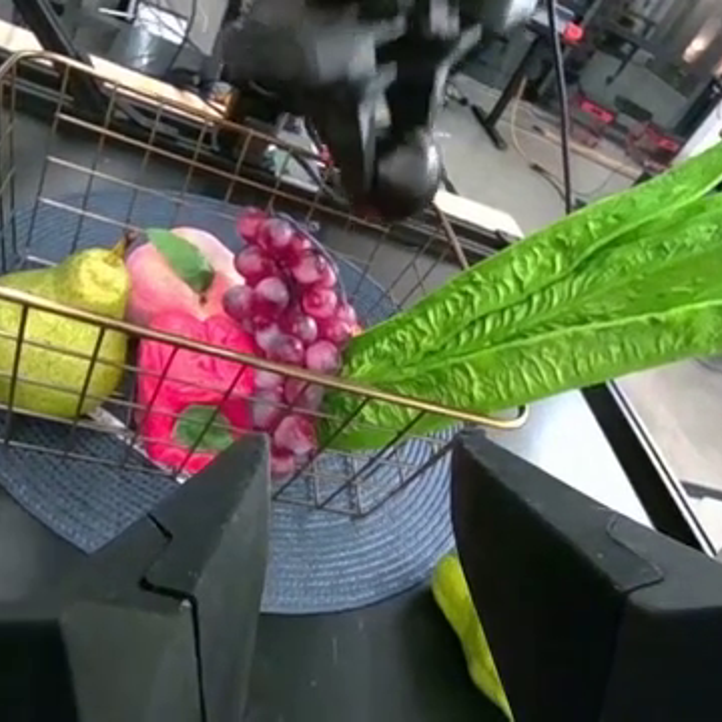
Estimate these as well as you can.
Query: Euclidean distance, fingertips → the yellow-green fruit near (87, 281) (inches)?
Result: 8.9
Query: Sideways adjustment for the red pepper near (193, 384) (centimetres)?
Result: left 6.8
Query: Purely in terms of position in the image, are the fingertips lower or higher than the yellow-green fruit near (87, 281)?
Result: lower
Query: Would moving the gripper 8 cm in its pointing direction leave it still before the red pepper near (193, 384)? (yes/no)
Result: yes
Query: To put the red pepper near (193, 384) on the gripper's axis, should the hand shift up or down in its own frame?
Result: down
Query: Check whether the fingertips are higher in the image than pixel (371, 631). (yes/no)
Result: yes
